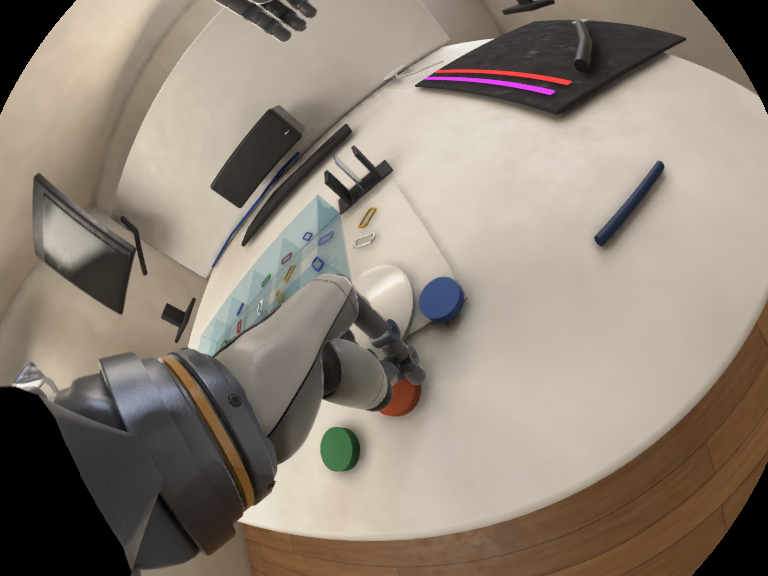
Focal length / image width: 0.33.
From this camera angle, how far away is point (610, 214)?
141 mm

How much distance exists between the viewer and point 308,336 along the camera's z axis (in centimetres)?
9.0

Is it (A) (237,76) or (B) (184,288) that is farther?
(B) (184,288)

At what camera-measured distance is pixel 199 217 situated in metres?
1.152

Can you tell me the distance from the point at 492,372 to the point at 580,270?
99 mm

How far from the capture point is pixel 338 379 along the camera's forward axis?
0.095 meters

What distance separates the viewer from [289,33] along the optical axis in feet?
0.441

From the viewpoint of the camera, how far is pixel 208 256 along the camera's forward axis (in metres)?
1.342

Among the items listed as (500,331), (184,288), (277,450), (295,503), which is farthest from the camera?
(184,288)

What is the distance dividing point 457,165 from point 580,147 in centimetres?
15.8

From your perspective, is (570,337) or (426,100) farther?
(426,100)

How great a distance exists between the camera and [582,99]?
0.197 metres

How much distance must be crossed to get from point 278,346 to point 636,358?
0.193 meters

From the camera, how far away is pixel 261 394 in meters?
0.064

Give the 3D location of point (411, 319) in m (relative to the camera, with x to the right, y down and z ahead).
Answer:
(0.024, 0.028, 0.221)

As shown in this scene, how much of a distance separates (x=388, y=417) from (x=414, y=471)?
52 mm

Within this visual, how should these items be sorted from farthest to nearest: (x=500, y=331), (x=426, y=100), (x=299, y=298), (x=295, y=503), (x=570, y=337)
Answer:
1. (x=426, y=100)
2. (x=295, y=503)
3. (x=500, y=331)
4. (x=570, y=337)
5. (x=299, y=298)

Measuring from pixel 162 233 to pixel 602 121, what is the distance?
188.7cm

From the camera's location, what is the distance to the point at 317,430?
234 mm

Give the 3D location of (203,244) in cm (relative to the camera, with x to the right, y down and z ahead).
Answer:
(-111.1, -26.8, 127.5)

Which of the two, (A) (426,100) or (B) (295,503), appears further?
(A) (426,100)

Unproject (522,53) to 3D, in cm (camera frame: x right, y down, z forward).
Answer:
(29.6, -50.1, 31.7)

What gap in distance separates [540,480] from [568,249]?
164 mm
